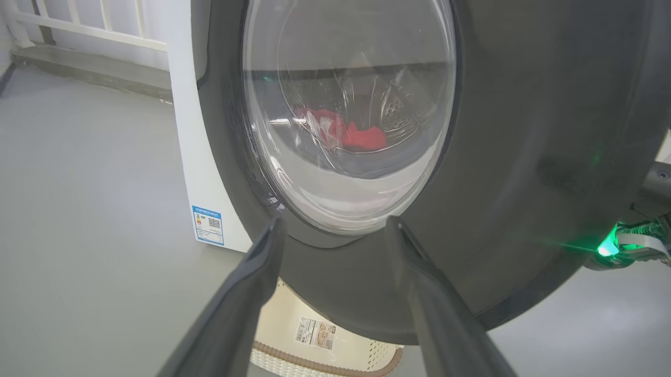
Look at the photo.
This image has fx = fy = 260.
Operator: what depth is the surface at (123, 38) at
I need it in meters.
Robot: approximately 0.909 meters
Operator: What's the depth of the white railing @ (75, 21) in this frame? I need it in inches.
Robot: approximately 34.4 inches
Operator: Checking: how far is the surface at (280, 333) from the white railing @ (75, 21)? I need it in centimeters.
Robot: approximately 131.4 centimeters
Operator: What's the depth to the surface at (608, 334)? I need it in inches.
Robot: approximately 25.8 inches
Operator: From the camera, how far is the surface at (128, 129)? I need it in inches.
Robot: approximately 36.5 inches
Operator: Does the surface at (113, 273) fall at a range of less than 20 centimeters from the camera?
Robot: no
